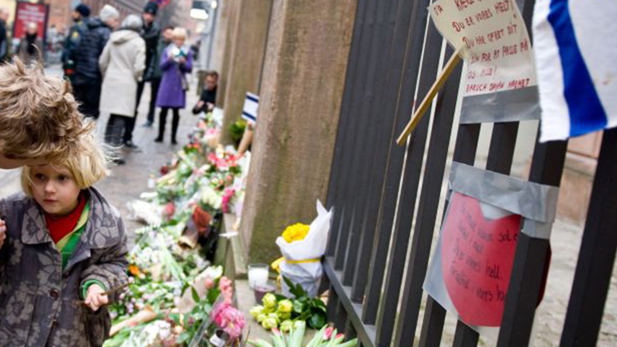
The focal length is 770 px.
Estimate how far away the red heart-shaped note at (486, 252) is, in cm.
177.5
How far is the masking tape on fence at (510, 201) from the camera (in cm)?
160.6
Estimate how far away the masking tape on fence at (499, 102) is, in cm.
169.0
